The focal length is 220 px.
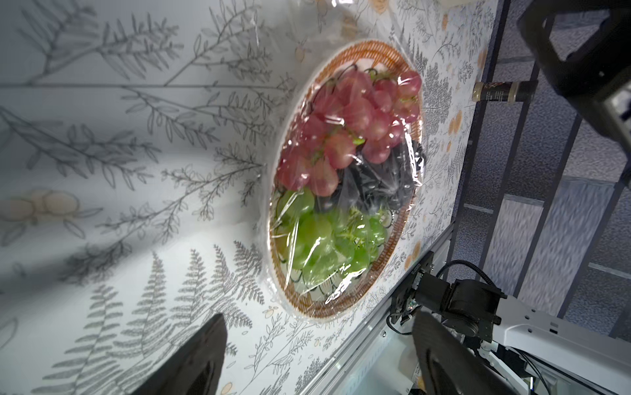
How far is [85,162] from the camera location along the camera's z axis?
88 mm

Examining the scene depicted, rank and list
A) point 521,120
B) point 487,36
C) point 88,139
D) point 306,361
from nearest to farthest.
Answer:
point 88,139 < point 306,361 < point 487,36 < point 521,120

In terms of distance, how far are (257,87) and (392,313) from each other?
1.368ft

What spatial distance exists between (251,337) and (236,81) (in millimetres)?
172

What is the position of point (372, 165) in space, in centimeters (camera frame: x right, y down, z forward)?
(3.7, -2.0, 15.1)

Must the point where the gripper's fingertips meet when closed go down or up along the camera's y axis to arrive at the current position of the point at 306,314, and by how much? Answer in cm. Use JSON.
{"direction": "down", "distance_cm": 2.3}

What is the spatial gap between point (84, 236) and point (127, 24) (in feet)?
0.270

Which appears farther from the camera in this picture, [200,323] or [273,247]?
[200,323]

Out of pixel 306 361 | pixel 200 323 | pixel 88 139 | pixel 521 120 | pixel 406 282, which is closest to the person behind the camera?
pixel 88 139

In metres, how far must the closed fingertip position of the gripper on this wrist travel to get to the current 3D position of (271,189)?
0.060

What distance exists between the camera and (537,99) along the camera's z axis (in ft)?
1.668

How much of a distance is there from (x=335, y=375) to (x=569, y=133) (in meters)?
0.662

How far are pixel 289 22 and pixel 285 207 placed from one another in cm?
10.8

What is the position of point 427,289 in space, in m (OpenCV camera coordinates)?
(0.216, 0.173, 0.441)

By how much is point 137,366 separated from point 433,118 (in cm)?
41.8

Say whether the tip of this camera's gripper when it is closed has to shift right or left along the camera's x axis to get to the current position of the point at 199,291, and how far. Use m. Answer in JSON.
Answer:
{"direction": "left", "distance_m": 0.072}

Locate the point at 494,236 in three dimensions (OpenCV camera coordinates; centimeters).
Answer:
(49.3, 10.7, 62.0)

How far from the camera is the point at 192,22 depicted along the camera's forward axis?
10.2 centimetres

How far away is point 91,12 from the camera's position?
8.0 cm

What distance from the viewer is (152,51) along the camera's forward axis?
0.095 m

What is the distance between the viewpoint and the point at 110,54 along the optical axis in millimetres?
86

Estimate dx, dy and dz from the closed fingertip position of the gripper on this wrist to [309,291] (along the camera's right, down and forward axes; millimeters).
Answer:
(-6, 10, 55)

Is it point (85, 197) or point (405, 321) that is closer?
point (85, 197)

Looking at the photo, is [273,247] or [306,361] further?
[306,361]

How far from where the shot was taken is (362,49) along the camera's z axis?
136 mm

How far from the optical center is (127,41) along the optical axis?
3.49 inches

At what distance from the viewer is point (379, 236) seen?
19.4 cm
